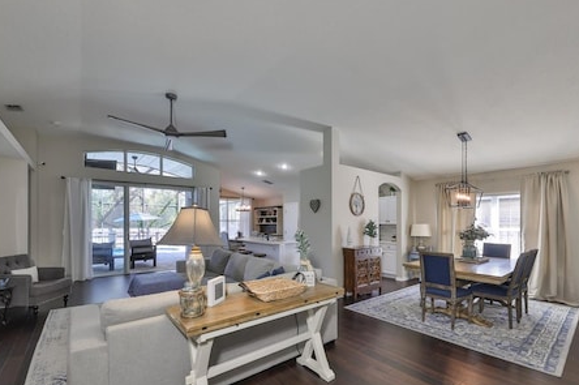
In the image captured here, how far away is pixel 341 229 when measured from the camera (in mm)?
4570

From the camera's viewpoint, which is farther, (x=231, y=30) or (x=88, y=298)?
(x=88, y=298)

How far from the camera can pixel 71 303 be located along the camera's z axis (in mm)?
3878

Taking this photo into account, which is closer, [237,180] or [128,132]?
[128,132]

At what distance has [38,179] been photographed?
5.36 m

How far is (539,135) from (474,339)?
2.83 metres

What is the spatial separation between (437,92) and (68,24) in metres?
3.47

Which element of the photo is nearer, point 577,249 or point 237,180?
point 577,249

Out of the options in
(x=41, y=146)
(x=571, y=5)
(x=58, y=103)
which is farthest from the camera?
(x=41, y=146)

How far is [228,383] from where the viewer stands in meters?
1.97

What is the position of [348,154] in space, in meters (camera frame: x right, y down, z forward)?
(1.17, -0.71, 5.72)

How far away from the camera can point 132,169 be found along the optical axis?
6496 mm

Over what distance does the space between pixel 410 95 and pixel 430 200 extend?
3802 mm

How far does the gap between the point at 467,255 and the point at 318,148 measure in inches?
124

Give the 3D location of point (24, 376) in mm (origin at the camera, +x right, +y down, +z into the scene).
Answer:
(-2225, 1544, 1983)

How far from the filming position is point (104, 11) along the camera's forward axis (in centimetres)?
214

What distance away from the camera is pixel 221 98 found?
3671 mm

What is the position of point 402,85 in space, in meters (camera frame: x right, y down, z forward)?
(1.16, -1.08, 3.06)

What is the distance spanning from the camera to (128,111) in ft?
14.2

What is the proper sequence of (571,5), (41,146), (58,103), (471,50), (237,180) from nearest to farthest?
1. (571,5)
2. (471,50)
3. (58,103)
4. (41,146)
5. (237,180)

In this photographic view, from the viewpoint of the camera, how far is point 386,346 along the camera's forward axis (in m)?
2.75

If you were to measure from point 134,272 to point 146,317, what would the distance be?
18.0 feet

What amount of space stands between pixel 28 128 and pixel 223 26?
5.17 meters
